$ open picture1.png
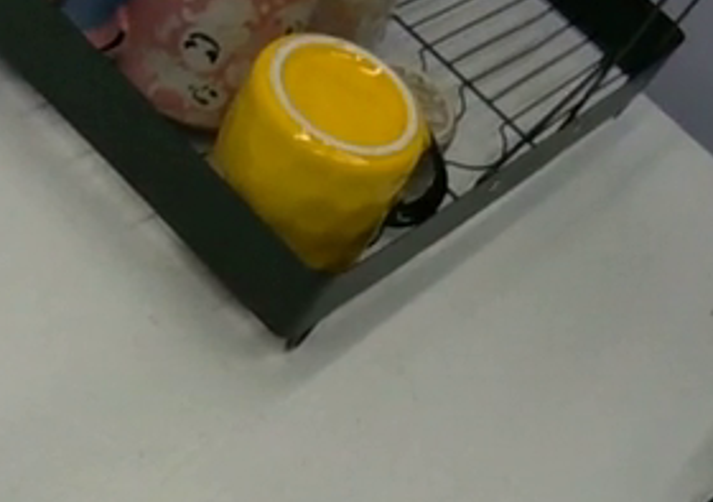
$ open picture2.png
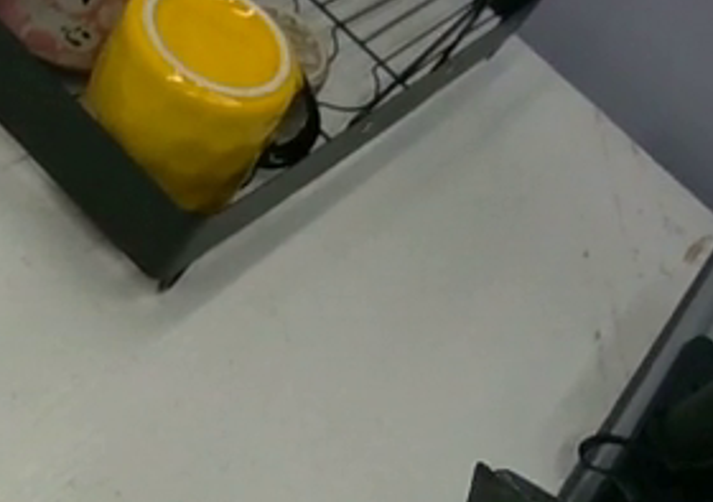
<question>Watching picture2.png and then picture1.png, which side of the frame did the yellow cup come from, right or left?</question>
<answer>Left</answer>
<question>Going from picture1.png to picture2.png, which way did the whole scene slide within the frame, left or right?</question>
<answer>Left</answer>
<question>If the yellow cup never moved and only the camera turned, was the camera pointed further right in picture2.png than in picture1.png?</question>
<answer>Yes</answer>
